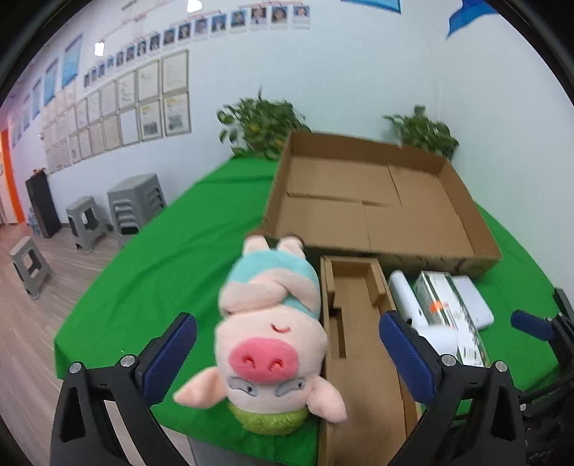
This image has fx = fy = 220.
the surface at x=294, y=112 depth (from camera): 1.4 m.
the surface at x=185, y=77 camera range: 1.2 m.
the surface at x=210, y=145 depth: 1.6 m.
the surface at x=147, y=113 camera depth: 1.4 m.
the surface at x=301, y=97 camera depth: 1.3 m.
